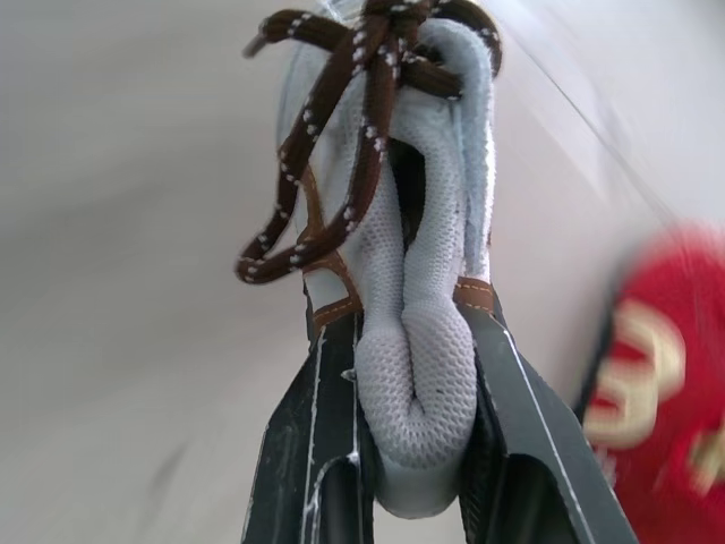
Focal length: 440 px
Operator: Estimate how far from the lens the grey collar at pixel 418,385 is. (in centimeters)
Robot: 6.3 centimeters
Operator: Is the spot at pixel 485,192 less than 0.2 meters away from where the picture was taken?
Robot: Yes
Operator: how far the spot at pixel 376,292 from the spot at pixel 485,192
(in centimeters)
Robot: 2.6 centimeters
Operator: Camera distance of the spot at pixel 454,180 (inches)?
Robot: 3.0 inches
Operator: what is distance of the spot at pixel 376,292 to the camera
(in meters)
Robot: 0.073 meters
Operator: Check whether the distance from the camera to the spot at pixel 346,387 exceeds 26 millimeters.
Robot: Yes
